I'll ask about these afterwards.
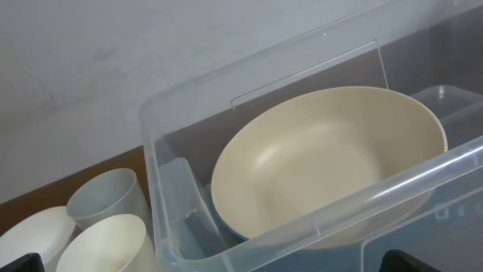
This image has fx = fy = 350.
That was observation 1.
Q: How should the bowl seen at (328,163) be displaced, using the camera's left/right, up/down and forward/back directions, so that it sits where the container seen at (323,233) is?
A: Left by 0.071 metres / down by 0.020 metres / back by 0.213 metres
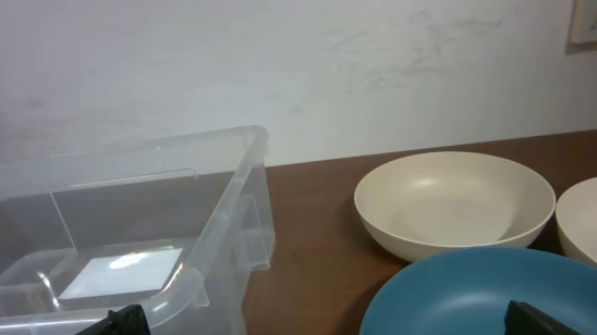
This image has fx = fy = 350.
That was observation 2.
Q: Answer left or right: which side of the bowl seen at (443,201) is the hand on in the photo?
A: Left
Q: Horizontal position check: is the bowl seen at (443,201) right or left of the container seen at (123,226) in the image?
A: Right
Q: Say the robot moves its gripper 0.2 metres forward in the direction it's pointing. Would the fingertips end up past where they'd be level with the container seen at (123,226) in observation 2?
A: No
